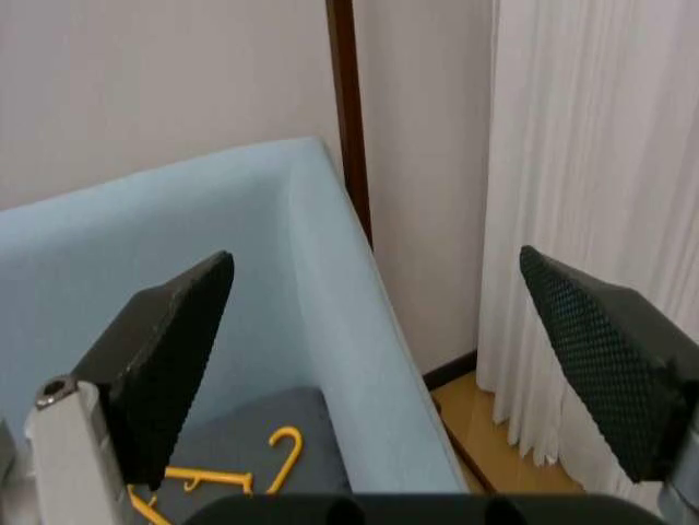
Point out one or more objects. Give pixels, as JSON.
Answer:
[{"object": "hanger", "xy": [286, 469]}]

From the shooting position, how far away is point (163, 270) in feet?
2.039

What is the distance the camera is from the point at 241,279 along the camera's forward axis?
670mm
